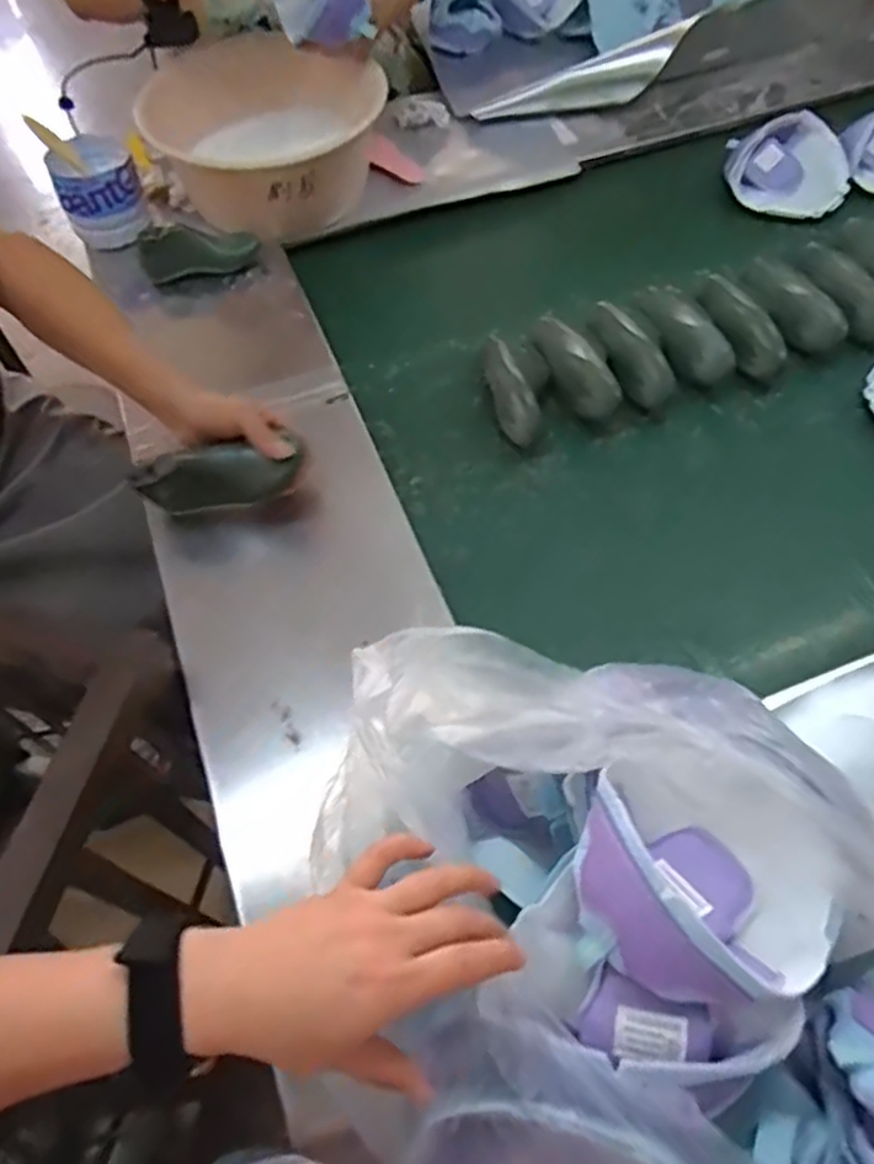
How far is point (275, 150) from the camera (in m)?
0.957
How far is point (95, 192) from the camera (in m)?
0.970
